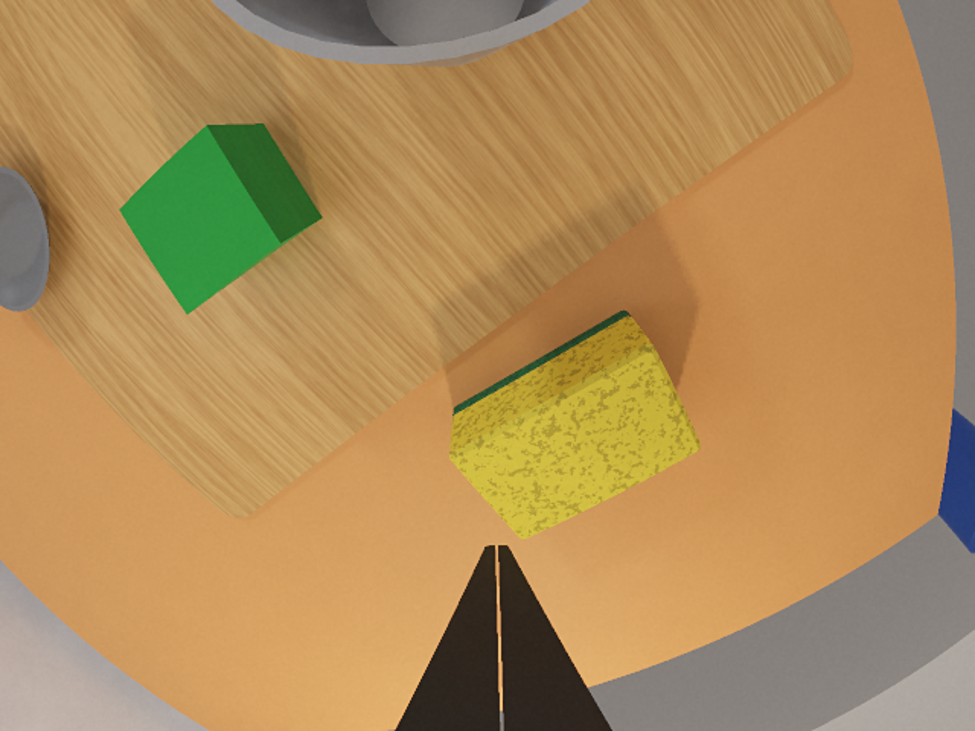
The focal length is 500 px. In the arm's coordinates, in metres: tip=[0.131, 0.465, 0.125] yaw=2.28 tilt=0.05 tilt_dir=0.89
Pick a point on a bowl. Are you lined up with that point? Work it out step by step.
Bowl: pixel (22, 242)
Where the gripper would land: (492, 437)
Offset right in the picture ≈ -0.232 m
Offset up in the picture ≈ 0.092 m
Picture right, in the arm's axes = (cos(yaw), sin(yaw)) = (cos(2.28), sin(2.28)) = (-0.651, 0.759)
Picture up, in the arm's axes = (-sin(yaw), cos(yaw)) = (-0.759, -0.651)
Move = offset right · picture right + offset up · picture up = -0.232 · (-0.651, 0.759) + 0.092 · (-0.759, -0.651) = (0.081, -0.236) m
Goal = tip + move = (0.131, 0.465) + (0.081, -0.236) = (0.212, 0.229) m
Length of the move = √(0.081² + (-0.236)²) = 0.250 m
Lined up (within 0.02 m)? 0.250 ≥ 0.02, so no
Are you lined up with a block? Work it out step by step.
Block: pixel (218, 210)
Where the gripper would land: (492, 437)
Offset right in the picture ≈ -0.081 m
Offset up in the picture ≈ 0.091 m
Picture right, in the arm's axes = (cos(yaw), sin(yaw)) = (cos(2.28), sin(2.28)) = (-0.651, 0.759)
Picture up, in the arm's axes = (-sin(yaw), cos(yaw)) = (-0.759, -0.651)
Move = offset right · picture right + offset up · picture up = -0.081 · (-0.651, 0.759) + 0.091 · (-0.759, -0.651) = (-0.016, -0.121) m
Goal = tip + move = (0.131, 0.465) + (-0.016, -0.121) = (0.115, 0.344) m
Length of the move = √((-0.016)² + (-0.121)²) = 0.122 m
Lined up (within 0.02 m)? 0.122 ≥ 0.02, so no
